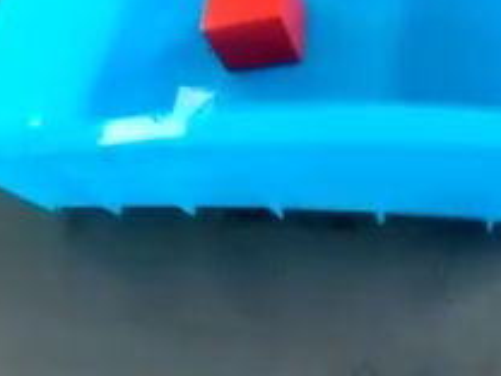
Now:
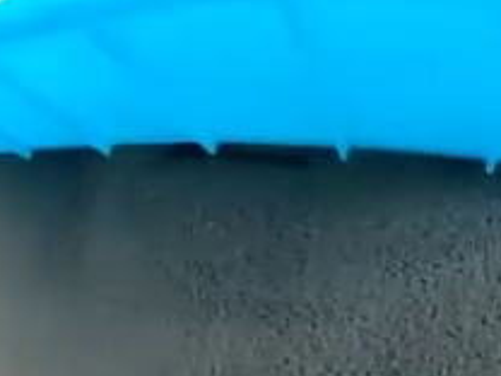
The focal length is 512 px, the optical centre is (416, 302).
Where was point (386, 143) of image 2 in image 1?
[412, 211]
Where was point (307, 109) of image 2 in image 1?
[351, 188]
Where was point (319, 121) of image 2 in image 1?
[361, 198]
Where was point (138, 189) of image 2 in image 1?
[212, 240]
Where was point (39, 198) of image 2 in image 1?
[122, 244]
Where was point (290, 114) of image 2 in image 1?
[338, 190]
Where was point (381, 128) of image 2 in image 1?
[406, 200]
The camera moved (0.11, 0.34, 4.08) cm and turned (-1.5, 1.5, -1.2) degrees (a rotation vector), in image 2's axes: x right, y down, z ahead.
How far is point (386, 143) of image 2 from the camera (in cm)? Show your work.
In image 1: (412, 211)
Lens distortion: too large to triangulate
Depth ≈ 11.3 cm
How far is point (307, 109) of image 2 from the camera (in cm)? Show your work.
In image 1: (351, 188)
Lens distortion: too large to triangulate
Depth ≈ 9.8 cm
